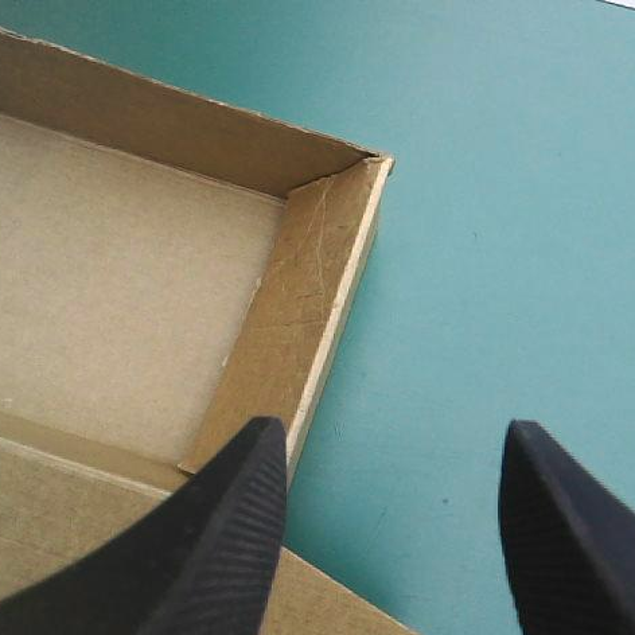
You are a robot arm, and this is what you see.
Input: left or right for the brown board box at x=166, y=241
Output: left
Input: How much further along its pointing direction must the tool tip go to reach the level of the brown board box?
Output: 305 mm
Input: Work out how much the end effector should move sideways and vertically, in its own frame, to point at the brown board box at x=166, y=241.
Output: 143 mm left, 47 mm down
